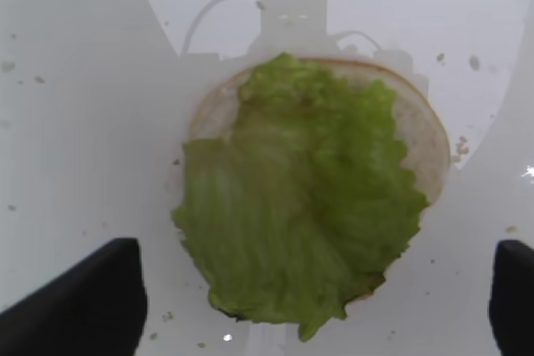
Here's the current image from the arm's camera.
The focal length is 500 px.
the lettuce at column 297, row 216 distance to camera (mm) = 158
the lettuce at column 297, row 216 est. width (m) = 0.09
